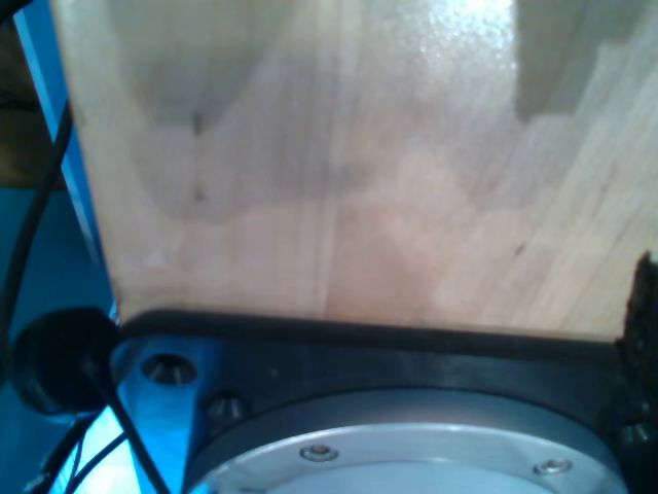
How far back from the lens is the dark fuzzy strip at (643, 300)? 124 mm
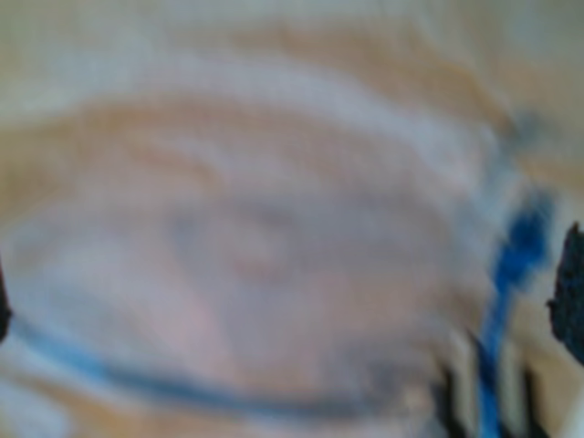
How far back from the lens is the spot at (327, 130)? 236 mm
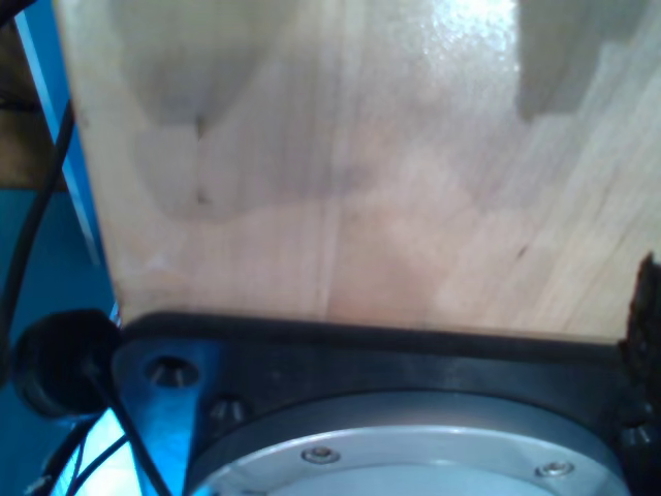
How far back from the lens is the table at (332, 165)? 100 mm
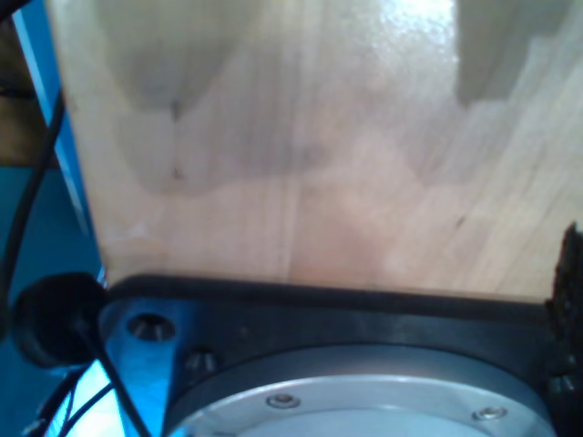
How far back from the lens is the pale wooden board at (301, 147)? 101 mm
